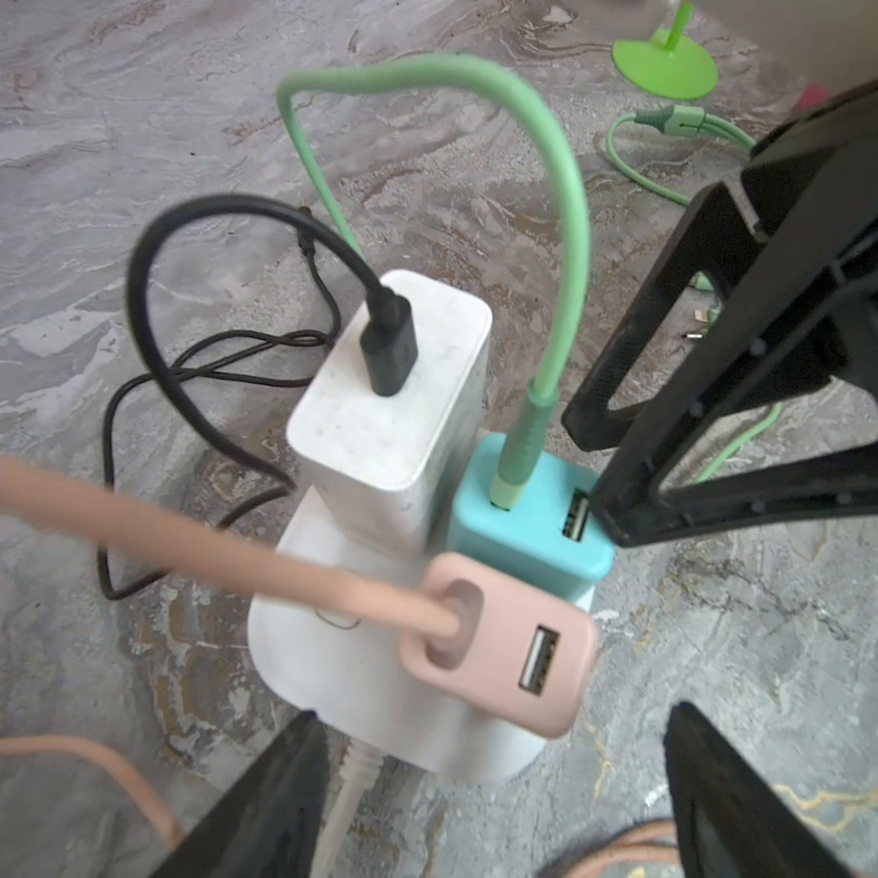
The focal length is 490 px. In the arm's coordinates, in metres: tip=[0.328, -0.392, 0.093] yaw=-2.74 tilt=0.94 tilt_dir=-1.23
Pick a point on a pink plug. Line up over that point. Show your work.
Pink plug: pixel (516, 663)
Where the gripper would land: (491, 733)
Gap right in the image ≈ 0.005 m
Gap up in the image ≈ 0.012 m
Image right, in the arm's axes = (cos(yaw), sin(yaw)) = (cos(-2.74), sin(-2.74)) = (-0.920, -0.391)
Image up, in the arm's axes = (-sin(yaw), cos(yaw)) = (0.391, -0.920)
Move = gap right · image right + gap up · image up = 0.005 · (-0.920, -0.391) + 0.012 · (0.391, -0.920) = (0.000, -0.013) m
New position = tip + move = (0.328, -0.392) + (0.000, -0.013) = (0.328, -0.405) m
Length of the move = √(0.000² + (-0.013)²) = 0.013 m
Lined up to begin with (within 0.02 m)? 0.013 < 0.02, so yes
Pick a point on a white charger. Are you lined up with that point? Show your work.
White charger: pixel (384, 449)
Where the gripper would land: (491, 733)
Gap right in the image ≈ -0.024 m
Gap up in the image ≈ 0.051 m
Image right, in the arm's axes = (cos(yaw), sin(yaw)) = (cos(-2.74), sin(-2.74)) = (-0.920, -0.391)
Image up, in the arm's axes = (-sin(yaw), cos(yaw)) = (0.391, -0.920)
Move = gap right · image right + gap up · image up = -0.024 · (-0.920, -0.391) + 0.051 · (0.391, -0.920) = (0.042, -0.038) m
New position = tip + move = (0.328, -0.392) + (0.042, -0.038) = (0.370, -0.430) m
Length of the move = √(0.042² + (-0.038)²) = 0.057 m
Lined up (within 0.02 m)? 0.057 ≥ 0.02, so no
